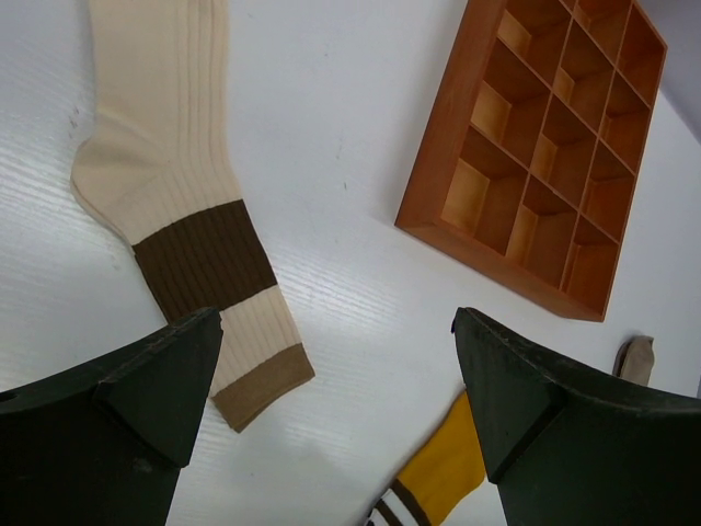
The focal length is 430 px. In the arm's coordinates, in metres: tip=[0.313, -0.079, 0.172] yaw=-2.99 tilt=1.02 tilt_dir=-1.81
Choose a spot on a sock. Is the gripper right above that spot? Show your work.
Sock: pixel (151, 175)
Where the gripper would land: (222, 297)
Error right in the image ≈ -0.043 m
Error up in the image ≈ 0.075 m
Image right, in the arm's axes = (cos(yaw), sin(yaw)) = (cos(-2.99), sin(-2.99)) = (-0.989, -0.151)
Image up, in the arm's axes = (-sin(yaw), cos(yaw)) = (0.151, -0.989)
Move = error right × image right + error up × image up = -0.043 × (-0.989, -0.151) + 0.075 × (0.151, -0.989) = (0.054, -0.068) m
Target = tip + move = (0.313, -0.079) + (0.054, -0.068) = (0.367, -0.147) m
Distance to move = √(0.054² + (-0.068)²) = 0.087 m
Lined up (within 0.02 m)? 0.087 ≥ 0.02, so no
